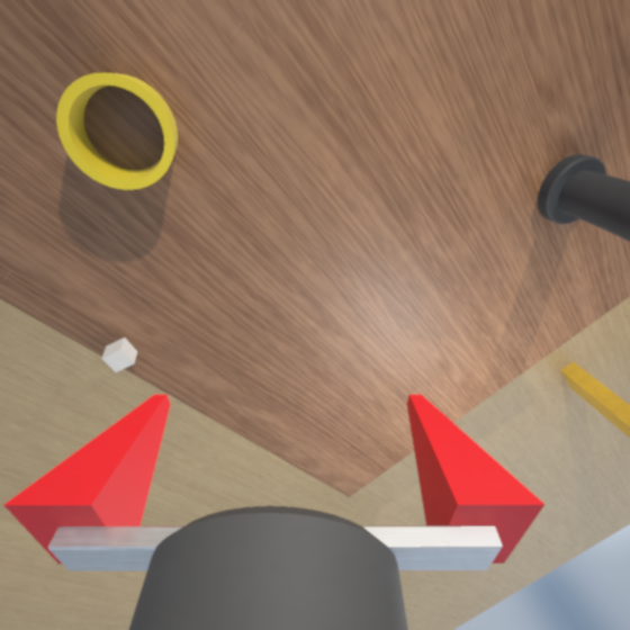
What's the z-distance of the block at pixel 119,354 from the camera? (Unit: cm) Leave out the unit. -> 46.7
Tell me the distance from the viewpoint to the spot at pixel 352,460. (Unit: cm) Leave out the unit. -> 73.1
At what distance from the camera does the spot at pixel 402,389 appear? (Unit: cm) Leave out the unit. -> 66.1
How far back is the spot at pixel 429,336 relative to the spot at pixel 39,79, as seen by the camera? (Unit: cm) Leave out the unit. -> 27.4
